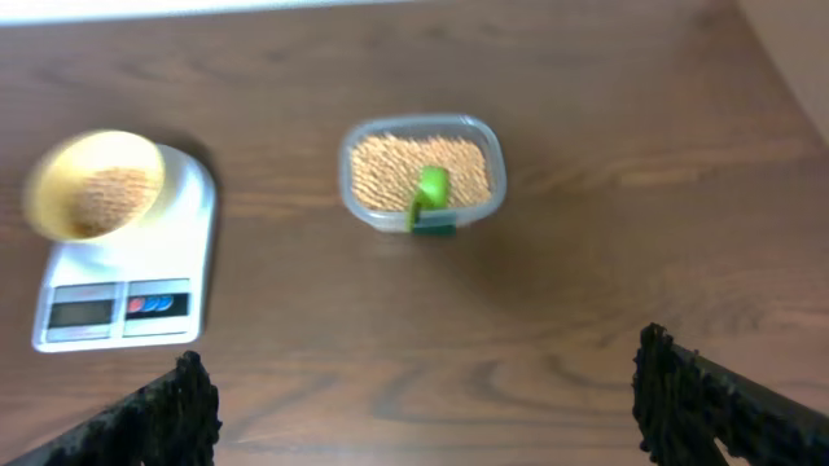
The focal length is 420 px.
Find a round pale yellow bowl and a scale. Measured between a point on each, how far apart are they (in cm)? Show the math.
Round pale yellow bowl: at (99, 150), depth ~ 42.6 cm
Scale: at (122, 290), depth ~ 41.6 cm
Difference across the image ~ 14.5 cm
Depth difference = 42.6 - 41.6 = 1.0 cm
Straight-line distance = sqrt(difference across the image**2 + depth difference**2) = sqrt(14.5**2 + 1.0**2) = 14.5 cm
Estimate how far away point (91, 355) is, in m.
0.411
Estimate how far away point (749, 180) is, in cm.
49.4
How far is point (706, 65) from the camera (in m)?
0.571
